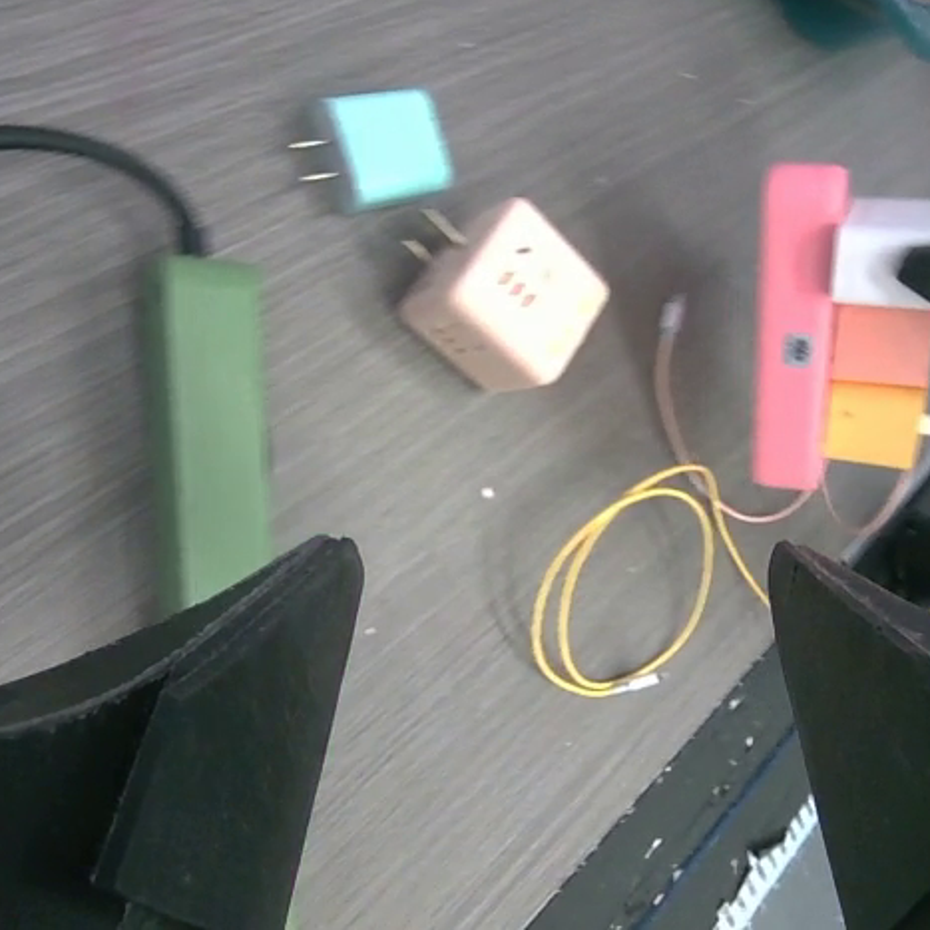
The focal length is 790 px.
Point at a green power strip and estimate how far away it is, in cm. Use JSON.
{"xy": [204, 307], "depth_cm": 24.8}
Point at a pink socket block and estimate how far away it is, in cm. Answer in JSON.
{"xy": [805, 194], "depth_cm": 30.4}
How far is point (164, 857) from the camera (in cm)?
7.8
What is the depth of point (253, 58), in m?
0.30
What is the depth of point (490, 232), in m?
0.30
